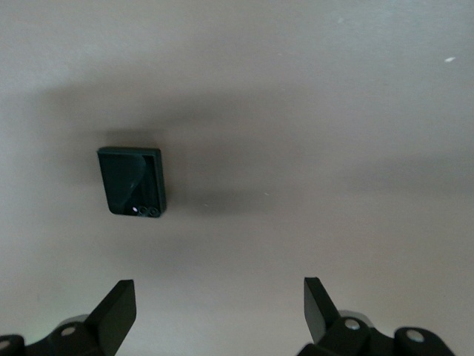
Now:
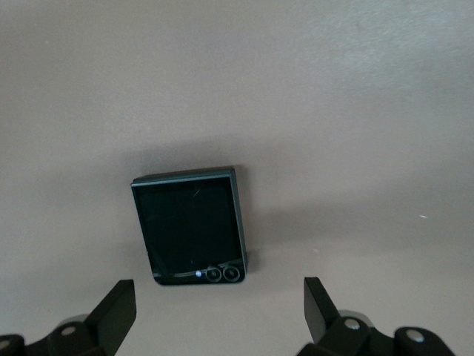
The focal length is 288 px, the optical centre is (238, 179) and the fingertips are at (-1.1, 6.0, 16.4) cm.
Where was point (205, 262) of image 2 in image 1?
[138, 203]
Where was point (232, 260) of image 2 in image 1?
[154, 203]
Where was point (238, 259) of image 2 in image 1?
[156, 203]
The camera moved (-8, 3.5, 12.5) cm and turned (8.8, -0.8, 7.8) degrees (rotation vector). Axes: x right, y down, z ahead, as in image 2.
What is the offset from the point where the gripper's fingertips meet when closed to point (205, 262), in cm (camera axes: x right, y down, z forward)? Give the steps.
Same point in image 1: (138, 203)
Lens distortion: small
Without the rotation = (138, 203) rotated by (-8.8, 0.8, -7.8) degrees = (147, 262)
Shift in x = 147 - 205 = -58 px
Pixels from centre = 147 - 238 = -91 px
Depth = (focal length * move right - pixels from centre * move ahead) / shift = (288 * (-8) - (-91) * 12.5) / (-58) = (-2304 - (-1137.5)) / (-58) = -1166.5 / (-58) = 20.1 cm
Right of the camera = (x - centre x) * depth / focal length = (205 - 238) * 20.1 / 288 = -2.3 cm
Down from the camera = (y - centre y) * depth / focal length = (262 - 179) * 20.1 / 288 = 5.8 cm
Offset = (right, down, depth) - fingertips = (-2.3, 5.8, 20.1) - (-1.1, 6.0, 16.4) = (-1.2, -0.2, 3.7) cm
Between the fingers? no
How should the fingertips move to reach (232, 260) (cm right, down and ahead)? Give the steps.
Same point in image 1: (154, 203)
Lens distortion: small
Without the rotation = (154, 203) rotated by (-8.8, 0.8, -7.8) degrees = (163, 259)
Shift in x = 163 - 232 = -69 px
Pixels from centre = 163 - 238 = -75 px
Depth = (focal length * move right - pixels from centre * move ahead) / shift = (288 * (-8) - (-75) * 12.5) / (-69) = (-2304 - (-937.5)) / (-69) = -1366.5 / (-69) = 19.8 cm
Right of the camera = (x - centre x) * depth / focal length = (232 - 238) * 19.8 / 288 = -0.4 cm
Down from the camera = (y - centre y) * depth / focal length = (260 - 179) * 19.8 / 288 = 5.6 cm
Offset = (right, down, depth) - fingertips = (-0.4, 5.6, 19.8) - (-1.1, 6.0, 16.4) = (0.7, -0.4, 3.4) cm
Between the fingers? no
